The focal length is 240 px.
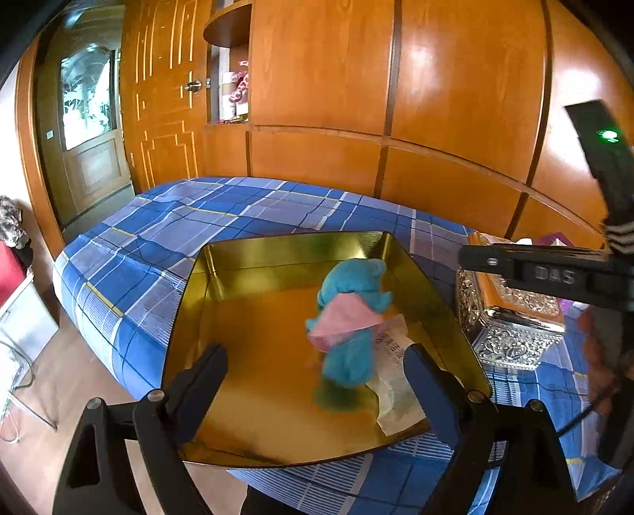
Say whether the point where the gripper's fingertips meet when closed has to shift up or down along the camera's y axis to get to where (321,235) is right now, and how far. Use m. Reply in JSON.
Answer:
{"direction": "up", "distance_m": 0.093}

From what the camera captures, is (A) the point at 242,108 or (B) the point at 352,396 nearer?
(B) the point at 352,396

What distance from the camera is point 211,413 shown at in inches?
7.47

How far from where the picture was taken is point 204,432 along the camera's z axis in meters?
0.174

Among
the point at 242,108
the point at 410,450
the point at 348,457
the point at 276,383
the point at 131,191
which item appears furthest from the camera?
the point at 131,191

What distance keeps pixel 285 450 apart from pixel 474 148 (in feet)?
2.133

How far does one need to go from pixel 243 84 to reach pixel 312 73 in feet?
1.202

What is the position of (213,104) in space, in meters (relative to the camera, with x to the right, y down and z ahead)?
(-0.541, -0.920, 0.976)

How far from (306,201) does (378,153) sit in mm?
219

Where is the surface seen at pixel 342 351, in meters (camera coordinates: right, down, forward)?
(0.024, 0.065, 0.203)

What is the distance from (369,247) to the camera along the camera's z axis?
369 mm

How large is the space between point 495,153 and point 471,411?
60.7cm

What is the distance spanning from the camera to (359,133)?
0.515m

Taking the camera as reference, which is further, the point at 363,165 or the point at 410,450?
the point at 363,165

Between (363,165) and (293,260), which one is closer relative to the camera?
(293,260)

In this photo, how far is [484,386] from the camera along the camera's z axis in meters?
0.163

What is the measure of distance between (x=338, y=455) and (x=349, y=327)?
0.118m

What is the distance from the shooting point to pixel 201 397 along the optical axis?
0.078m

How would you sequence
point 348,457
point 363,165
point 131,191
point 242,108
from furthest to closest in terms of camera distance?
point 131,191, point 242,108, point 363,165, point 348,457

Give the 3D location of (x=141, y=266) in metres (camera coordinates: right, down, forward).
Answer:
(-0.302, -0.018, 0.345)

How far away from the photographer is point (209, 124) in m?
0.642

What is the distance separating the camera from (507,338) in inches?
7.22

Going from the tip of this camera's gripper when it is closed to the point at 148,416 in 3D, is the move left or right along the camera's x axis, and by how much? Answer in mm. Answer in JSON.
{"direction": "left", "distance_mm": 53}

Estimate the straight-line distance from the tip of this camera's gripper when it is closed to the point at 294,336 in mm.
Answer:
144

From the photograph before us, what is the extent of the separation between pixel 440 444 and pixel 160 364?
0.309 m

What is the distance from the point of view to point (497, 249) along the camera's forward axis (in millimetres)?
124

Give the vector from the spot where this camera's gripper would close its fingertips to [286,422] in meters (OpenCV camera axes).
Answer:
(-0.026, 0.097, 0.061)
